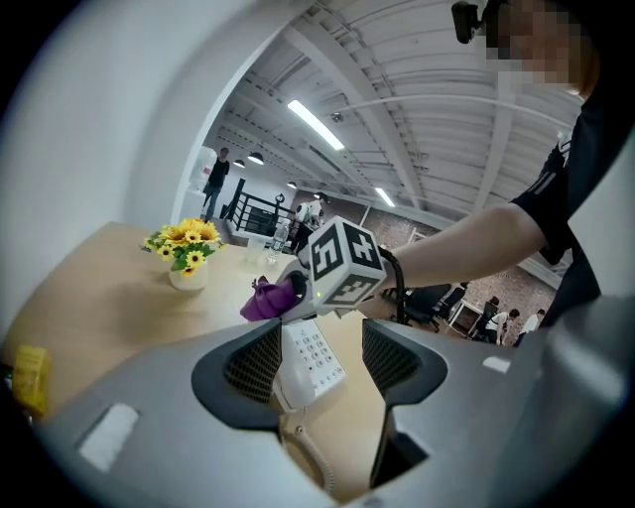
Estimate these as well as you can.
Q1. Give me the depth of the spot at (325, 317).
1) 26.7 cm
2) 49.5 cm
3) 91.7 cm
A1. 2

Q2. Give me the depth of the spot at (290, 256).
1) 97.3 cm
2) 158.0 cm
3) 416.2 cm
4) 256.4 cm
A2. 1

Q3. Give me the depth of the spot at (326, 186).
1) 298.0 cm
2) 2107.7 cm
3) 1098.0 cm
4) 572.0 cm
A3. 4

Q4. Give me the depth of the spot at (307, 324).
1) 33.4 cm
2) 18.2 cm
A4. 1

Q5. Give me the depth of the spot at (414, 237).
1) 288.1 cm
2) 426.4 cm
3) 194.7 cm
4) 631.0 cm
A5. 2

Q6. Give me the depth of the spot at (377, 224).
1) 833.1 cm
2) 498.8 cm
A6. 2

